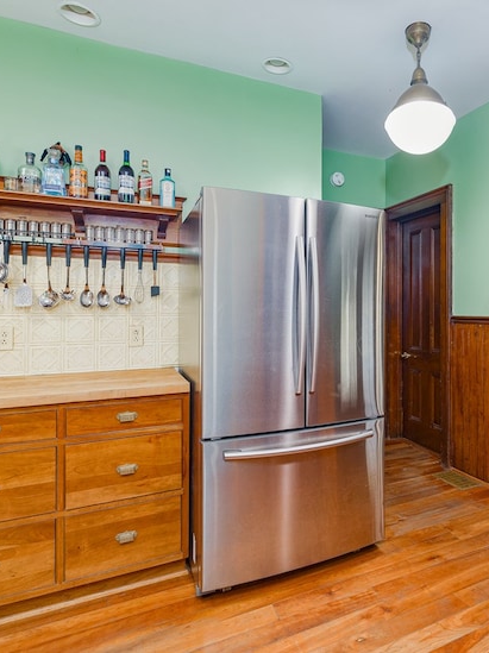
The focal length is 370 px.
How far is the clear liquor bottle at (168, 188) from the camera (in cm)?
216.8
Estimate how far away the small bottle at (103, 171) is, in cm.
204.9
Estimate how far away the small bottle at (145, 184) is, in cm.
214.1
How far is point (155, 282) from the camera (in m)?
2.25
